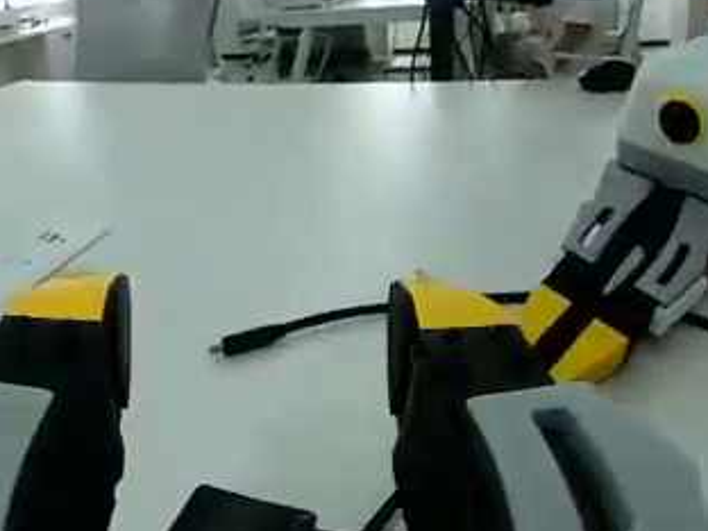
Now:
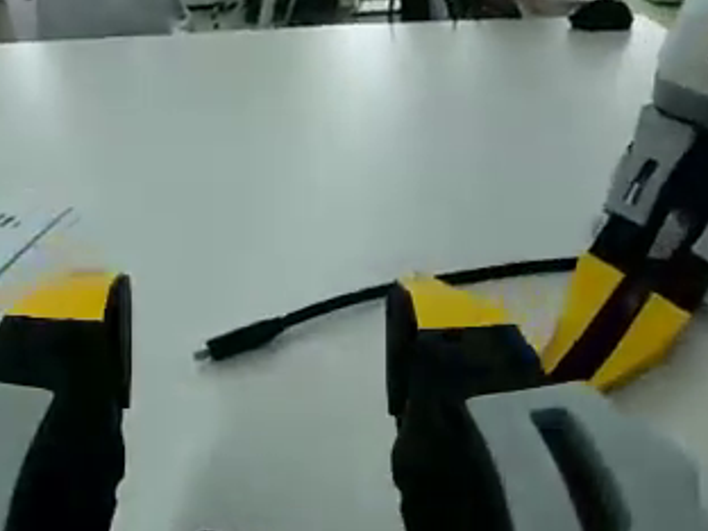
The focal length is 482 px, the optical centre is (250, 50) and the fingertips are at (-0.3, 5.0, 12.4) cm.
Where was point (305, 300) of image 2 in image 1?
[311, 311]
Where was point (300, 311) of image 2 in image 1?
[308, 318]
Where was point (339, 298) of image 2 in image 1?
[341, 310]
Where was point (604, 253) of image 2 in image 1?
[557, 284]
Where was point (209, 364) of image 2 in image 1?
[223, 359]
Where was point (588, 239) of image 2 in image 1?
[547, 272]
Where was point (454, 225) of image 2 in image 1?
[452, 259]
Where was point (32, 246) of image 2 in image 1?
[74, 258]
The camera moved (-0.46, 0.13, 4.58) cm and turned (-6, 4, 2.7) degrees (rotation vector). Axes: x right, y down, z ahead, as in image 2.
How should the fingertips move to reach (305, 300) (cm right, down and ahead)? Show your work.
Match in image 1: (311, 311)
Lens distortion: too large to triangulate
Depth by eye ≈ 19.3 cm
Right of the camera ≈ 2.5 cm
Down from the camera ≈ 11.1 cm
Offset = (right, down, depth) - fingertips = (2.5, 11.1, 19.3) - (-0.3, 5.0, 12.4) = (2.8, 6.1, 6.9) cm
Between the fingers? no
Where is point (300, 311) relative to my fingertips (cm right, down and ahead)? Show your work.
Match in image 1: (308, 318)
Lens distortion: too large to triangulate
Depth by eye ≈ 17.7 cm
Right of the camera ≈ 2.1 cm
Down from the camera ≈ 10.8 cm
Offset = (right, down, depth) - fingertips = (2.1, 10.8, 17.7) - (-0.3, 5.0, 12.4) = (2.4, 5.8, 5.3) cm
Between the fingers? no
